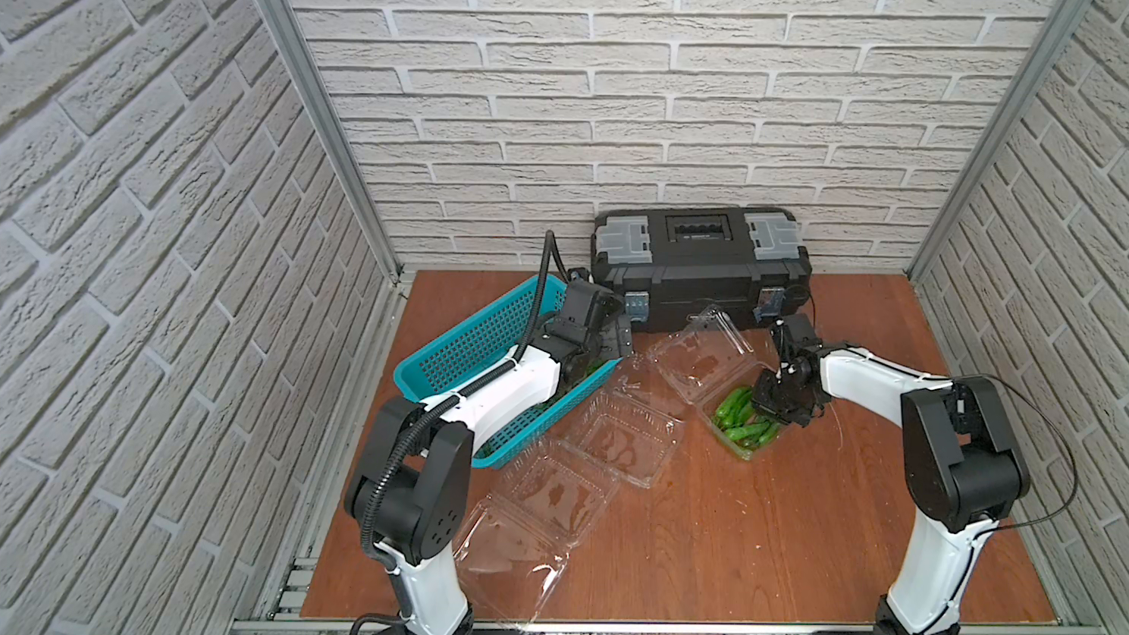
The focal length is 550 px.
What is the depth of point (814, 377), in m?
0.744
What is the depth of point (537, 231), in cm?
120.1
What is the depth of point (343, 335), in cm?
107.7
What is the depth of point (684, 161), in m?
1.068
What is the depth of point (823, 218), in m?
1.172
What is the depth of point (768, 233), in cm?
105.5
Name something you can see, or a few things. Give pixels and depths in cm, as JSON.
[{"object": "clear clamshell container with peppers", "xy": [523, 532], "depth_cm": 83.4}]
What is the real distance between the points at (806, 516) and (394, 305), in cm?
92.4
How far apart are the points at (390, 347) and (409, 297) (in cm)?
13.8
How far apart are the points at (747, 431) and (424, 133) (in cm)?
79.7
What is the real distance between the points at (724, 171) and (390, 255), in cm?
74.2
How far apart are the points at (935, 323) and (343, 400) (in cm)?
124.9
